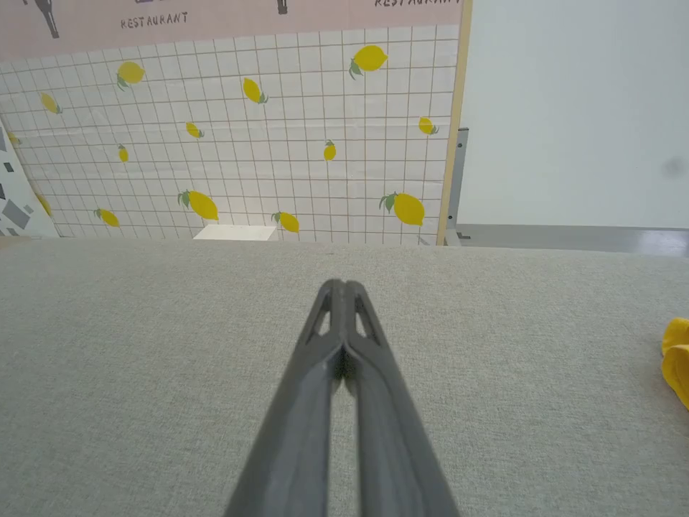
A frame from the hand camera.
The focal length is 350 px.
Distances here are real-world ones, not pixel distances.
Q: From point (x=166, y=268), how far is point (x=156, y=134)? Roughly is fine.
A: Around 684 mm, point to point.
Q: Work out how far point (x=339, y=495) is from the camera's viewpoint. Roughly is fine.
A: Around 194 mm.
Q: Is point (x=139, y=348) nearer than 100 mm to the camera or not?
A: No.
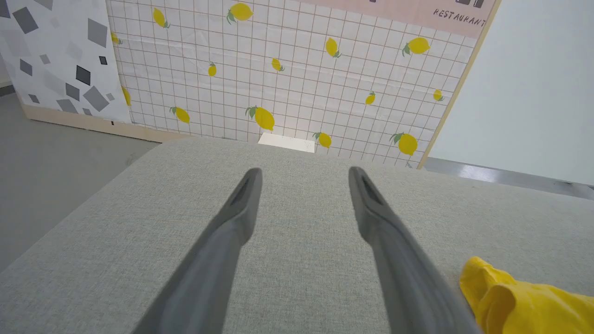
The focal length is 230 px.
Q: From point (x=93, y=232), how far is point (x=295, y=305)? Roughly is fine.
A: Around 218 mm, point to point.
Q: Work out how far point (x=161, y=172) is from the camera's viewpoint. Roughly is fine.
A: Around 327 mm.
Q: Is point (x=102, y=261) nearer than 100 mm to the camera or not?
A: No.
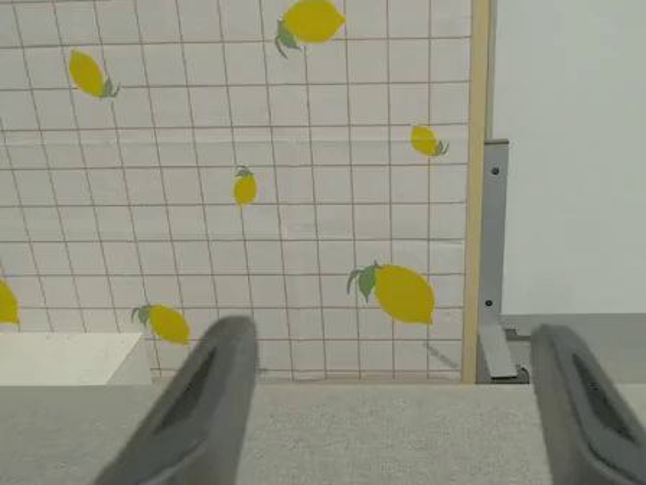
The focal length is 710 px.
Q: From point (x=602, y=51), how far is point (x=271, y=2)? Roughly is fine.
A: Around 464 mm, point to point.
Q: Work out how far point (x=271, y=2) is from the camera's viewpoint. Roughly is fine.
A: Around 856 mm.
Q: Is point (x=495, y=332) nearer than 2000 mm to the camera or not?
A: Yes.
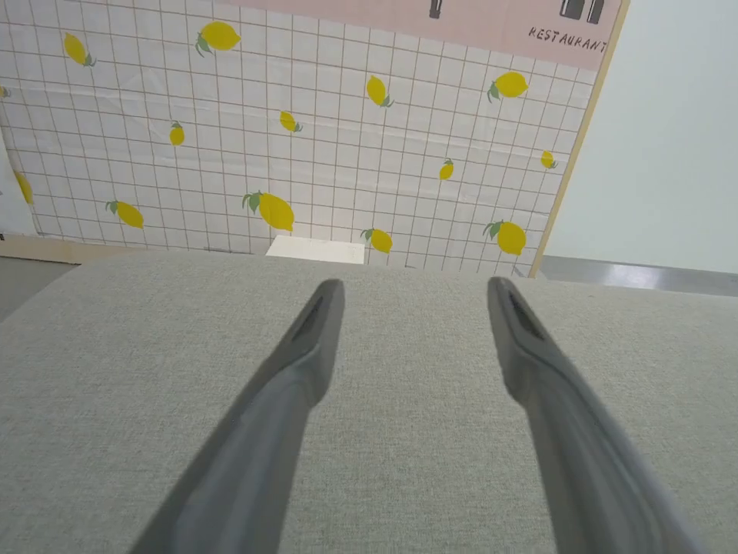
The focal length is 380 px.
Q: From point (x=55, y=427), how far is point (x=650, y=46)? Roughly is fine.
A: Around 1271 mm, point to point.
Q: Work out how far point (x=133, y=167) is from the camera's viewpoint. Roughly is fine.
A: Around 866 mm.
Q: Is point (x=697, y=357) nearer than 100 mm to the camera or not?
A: No.
